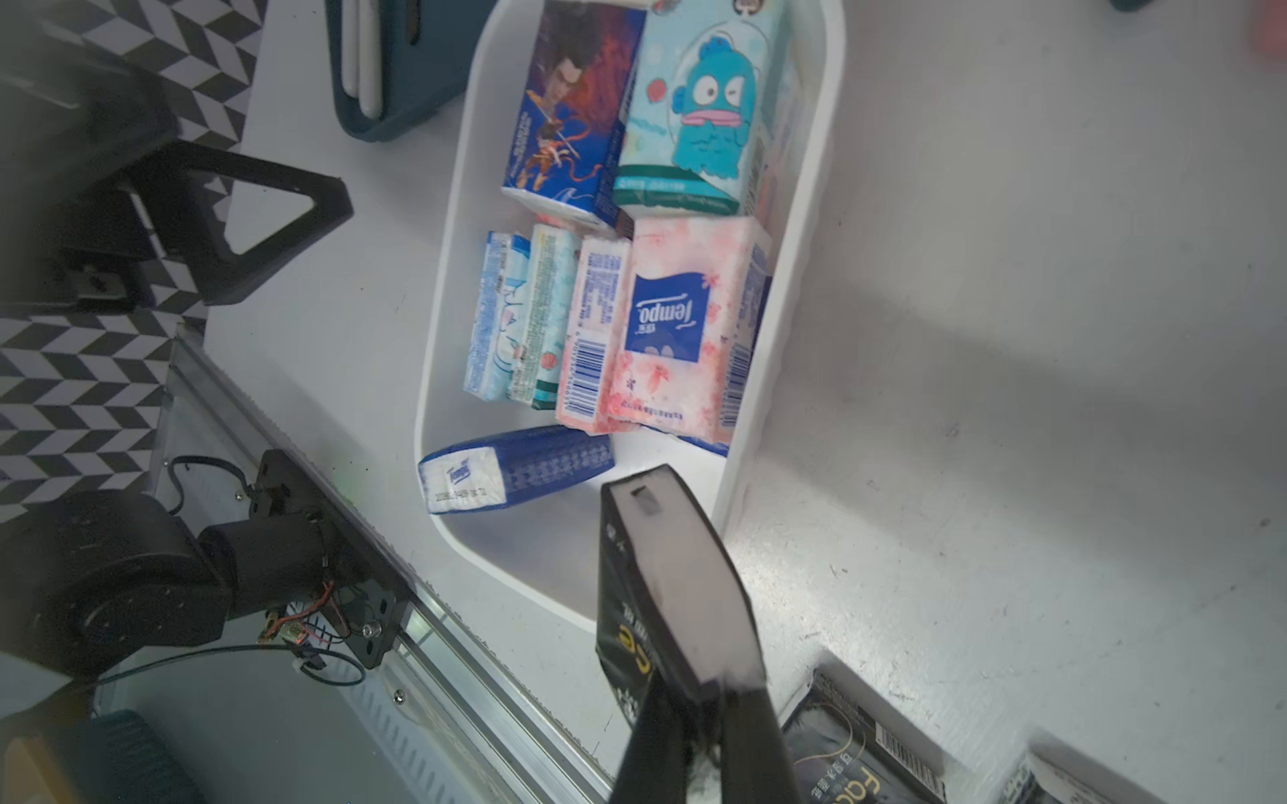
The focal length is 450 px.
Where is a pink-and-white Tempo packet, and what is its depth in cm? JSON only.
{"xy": [682, 326], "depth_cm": 15.6}
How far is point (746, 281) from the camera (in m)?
0.153
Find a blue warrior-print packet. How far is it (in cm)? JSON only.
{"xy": [570, 112], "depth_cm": 17.9}
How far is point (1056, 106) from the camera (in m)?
0.162
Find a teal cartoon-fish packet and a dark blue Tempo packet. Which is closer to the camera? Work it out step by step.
Teal cartoon-fish packet: at (697, 105), depth ≈ 15.5 cm
Dark blue Tempo packet: at (515, 474), depth ≈ 19.0 cm
Compare the depths: 15.5 < 19.0
Closer: teal cartoon-fish packet
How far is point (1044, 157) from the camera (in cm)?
16.4
